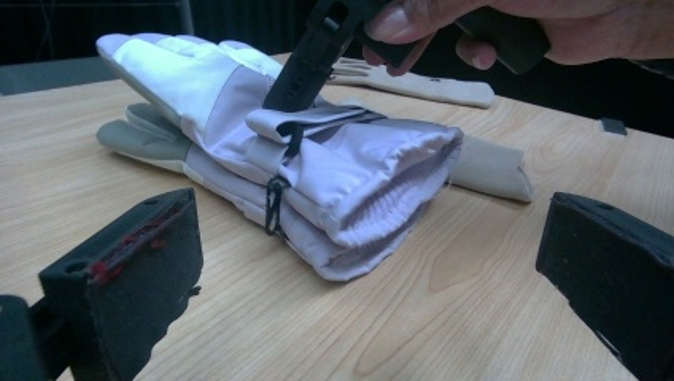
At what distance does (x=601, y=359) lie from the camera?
0.14 meters

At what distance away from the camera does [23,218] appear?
0.20 meters

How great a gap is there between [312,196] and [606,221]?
10.6 cm

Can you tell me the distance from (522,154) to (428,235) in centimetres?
13.9

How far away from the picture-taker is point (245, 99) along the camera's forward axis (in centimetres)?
21.0

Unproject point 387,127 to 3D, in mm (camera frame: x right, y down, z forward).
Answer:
(26, -33, 181)

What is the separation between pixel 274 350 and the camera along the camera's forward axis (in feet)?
0.46

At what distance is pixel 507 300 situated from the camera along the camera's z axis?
167 mm

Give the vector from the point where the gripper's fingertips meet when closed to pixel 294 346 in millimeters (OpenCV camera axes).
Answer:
(-27, 57, 28)

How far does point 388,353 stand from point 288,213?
3.06 inches

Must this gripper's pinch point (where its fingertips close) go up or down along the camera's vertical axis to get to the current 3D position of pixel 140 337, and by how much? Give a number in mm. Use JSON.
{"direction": "down", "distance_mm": 20}

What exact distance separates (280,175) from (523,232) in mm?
154

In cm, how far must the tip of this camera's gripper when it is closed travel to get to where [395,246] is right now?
8.7

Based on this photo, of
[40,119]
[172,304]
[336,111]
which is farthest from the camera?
[40,119]

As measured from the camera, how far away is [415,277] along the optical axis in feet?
0.58

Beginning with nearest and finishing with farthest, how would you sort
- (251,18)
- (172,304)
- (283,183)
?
(172,304), (283,183), (251,18)

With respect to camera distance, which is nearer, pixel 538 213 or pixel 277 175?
pixel 277 175

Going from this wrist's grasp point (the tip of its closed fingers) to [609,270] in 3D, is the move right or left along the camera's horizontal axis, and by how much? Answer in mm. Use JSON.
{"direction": "right", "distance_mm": 46}

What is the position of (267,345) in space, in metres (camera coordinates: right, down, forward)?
(-0.029, 0.064, 0.142)

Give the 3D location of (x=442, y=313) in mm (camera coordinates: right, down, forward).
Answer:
(49, 57, 160)

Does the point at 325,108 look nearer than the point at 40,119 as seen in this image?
Yes

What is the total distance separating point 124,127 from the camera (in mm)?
254

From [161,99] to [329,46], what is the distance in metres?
0.12

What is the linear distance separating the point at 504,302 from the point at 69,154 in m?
0.32

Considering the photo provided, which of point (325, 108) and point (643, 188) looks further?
point (643, 188)

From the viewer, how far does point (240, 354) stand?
0.14 m

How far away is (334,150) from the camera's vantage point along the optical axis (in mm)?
173
